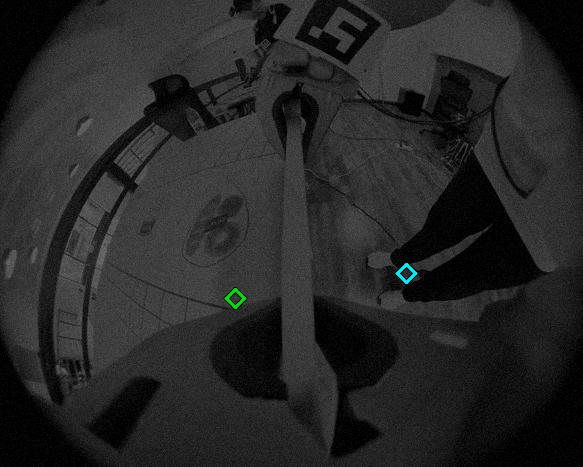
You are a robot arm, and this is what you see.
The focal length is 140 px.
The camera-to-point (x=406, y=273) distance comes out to 77.6 centimeters.
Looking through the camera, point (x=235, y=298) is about 15.9 centimeters away.
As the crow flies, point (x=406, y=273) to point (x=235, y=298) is 105.4 centimeters.
